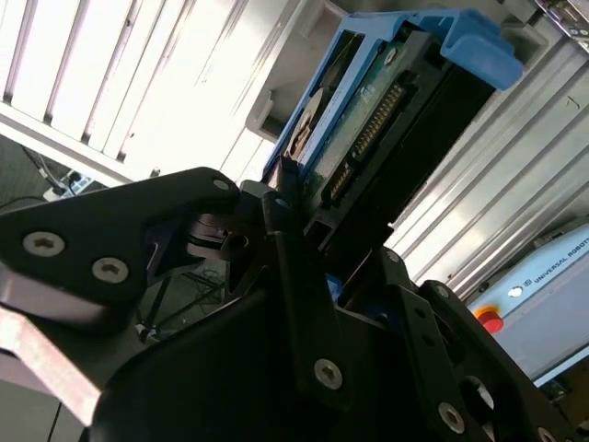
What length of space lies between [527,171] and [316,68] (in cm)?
27.8

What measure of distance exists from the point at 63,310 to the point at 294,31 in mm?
346

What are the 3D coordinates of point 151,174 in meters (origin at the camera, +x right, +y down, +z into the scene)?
(-0.163, -0.052, 0.420)

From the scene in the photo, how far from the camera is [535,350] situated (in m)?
0.532

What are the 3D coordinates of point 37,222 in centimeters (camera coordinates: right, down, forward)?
(-4.9, 0.1, 6.9)

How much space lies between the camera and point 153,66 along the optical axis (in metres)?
0.361

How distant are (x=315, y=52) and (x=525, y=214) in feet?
1.077

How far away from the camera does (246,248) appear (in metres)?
0.113

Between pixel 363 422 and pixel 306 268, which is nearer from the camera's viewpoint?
pixel 363 422

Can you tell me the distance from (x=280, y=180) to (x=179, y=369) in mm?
94

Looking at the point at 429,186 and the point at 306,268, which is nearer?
the point at 306,268

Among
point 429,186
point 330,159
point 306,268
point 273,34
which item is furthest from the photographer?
point 429,186

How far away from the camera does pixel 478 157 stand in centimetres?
41.5

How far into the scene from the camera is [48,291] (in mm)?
60

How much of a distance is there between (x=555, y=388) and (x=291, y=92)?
216.1 centimetres

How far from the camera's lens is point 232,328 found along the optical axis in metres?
0.073

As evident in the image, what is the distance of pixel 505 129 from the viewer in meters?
0.399

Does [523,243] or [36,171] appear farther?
[36,171]

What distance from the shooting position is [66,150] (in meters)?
0.402

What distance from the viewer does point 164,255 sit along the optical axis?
0.098m

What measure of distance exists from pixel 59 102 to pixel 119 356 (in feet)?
1.325

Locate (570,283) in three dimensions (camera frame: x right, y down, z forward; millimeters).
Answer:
(360, 83, 468)

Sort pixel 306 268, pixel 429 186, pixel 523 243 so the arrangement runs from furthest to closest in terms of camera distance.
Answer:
1. pixel 523 243
2. pixel 429 186
3. pixel 306 268
